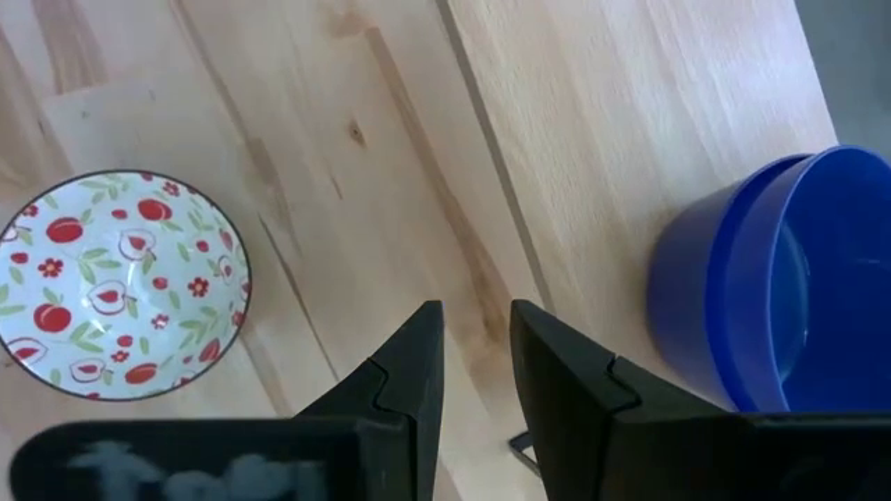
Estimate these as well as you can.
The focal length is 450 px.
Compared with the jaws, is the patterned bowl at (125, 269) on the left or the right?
Left, as far as I can tell.
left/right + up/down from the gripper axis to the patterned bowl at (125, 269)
It's 8.0 inches to the left and 2.0 inches down in the gripper's frame.
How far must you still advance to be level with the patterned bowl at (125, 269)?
About 6.1 inches, forward only.
